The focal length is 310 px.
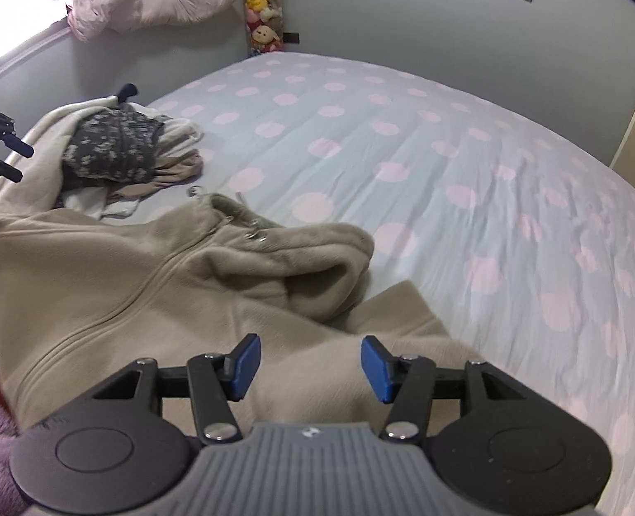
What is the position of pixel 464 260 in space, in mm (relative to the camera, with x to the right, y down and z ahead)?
(213, 2, 415)

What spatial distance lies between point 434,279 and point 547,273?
0.214 meters

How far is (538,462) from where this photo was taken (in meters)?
0.038

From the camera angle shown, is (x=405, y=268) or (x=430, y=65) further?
(x=430, y=65)

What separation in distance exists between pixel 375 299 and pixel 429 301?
0.080 meters

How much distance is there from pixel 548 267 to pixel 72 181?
0.858 meters

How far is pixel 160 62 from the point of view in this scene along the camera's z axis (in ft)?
4.225

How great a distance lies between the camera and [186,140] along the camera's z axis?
0.622 metres

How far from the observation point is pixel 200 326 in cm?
29.7

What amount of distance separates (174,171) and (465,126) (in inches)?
27.18

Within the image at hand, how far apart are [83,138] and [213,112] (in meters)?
0.378

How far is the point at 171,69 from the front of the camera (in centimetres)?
137.2

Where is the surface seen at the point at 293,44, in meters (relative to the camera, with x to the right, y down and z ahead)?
(-0.161, -1.457, 1.741)

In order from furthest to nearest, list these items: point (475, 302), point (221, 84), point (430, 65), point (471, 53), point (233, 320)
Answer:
point (430, 65) → point (471, 53) → point (221, 84) → point (475, 302) → point (233, 320)

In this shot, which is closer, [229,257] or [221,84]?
[229,257]

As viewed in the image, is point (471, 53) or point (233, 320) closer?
point (233, 320)

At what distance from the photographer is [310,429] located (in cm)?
5.8

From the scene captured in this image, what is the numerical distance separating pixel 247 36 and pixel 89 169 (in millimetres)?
1788

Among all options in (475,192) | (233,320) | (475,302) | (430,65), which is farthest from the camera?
(430,65)

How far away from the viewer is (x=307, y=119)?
0.674m

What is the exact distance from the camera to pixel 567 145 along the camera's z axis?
27.58 inches

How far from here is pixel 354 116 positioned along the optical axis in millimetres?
684

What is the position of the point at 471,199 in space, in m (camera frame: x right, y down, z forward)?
(0.275, -0.108, 0.500)
